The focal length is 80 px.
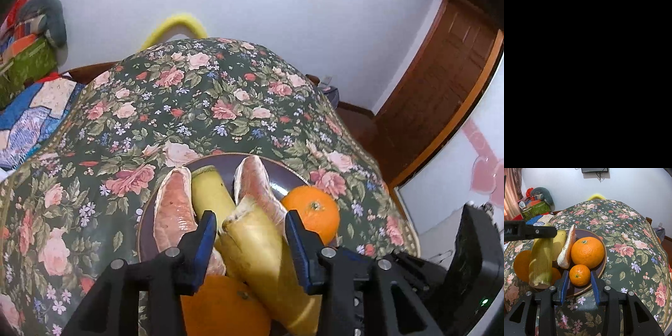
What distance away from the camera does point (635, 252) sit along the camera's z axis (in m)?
0.176

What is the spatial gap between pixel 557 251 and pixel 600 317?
14.9cm

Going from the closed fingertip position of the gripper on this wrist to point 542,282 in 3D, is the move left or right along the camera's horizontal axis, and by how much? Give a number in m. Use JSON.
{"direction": "left", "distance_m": 0.040}

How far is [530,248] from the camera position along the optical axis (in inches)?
8.42

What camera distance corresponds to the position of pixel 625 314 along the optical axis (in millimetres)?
53

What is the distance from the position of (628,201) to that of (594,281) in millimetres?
1383

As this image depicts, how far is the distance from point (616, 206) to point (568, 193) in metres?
1.163

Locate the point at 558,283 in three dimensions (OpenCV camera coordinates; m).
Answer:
(-0.034, 0.037, 0.083)

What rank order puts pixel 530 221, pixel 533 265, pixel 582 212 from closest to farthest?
pixel 533 265
pixel 582 212
pixel 530 221

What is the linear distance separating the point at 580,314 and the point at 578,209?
523 mm

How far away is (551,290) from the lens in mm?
69

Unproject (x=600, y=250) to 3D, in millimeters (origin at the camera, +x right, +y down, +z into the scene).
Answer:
(21, -3, 132)

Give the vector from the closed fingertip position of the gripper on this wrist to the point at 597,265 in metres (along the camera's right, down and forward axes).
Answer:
(0.031, -0.016, 0.011)

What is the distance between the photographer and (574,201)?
4.056 feet

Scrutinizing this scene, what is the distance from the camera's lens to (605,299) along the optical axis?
66 mm

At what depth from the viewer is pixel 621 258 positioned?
0.547 ft

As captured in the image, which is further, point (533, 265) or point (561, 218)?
point (561, 218)

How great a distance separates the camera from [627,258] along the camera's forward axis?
16.4 cm

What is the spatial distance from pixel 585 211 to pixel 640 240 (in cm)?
34.5

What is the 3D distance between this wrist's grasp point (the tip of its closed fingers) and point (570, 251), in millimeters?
45

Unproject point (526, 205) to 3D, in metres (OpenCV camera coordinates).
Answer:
(-1.160, -0.935, 1.026)

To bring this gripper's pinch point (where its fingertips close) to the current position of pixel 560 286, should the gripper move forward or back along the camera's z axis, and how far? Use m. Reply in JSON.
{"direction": "back", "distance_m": 0.049}

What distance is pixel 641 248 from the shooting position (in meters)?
0.189

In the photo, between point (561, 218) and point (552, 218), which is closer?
point (561, 218)

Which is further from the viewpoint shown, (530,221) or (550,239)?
(530,221)

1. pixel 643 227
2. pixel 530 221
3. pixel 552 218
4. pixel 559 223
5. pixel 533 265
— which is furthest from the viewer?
pixel 530 221

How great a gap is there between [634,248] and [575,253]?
157 mm
